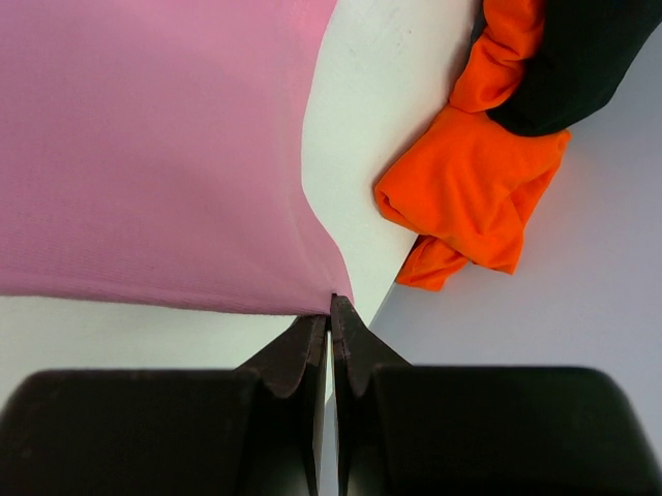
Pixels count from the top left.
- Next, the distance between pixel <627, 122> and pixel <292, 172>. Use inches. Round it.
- roughly 12 inches
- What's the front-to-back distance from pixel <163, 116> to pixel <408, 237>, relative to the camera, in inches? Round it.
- roughly 7 inches
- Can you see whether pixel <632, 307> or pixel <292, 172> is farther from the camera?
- pixel <632, 307>
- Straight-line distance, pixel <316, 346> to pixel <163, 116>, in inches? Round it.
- roughly 5 inches
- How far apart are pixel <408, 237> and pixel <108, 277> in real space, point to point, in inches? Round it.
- roughly 10 inches
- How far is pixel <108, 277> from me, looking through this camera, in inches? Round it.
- roughly 7 inches
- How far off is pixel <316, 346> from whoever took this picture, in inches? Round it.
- roughly 4 inches
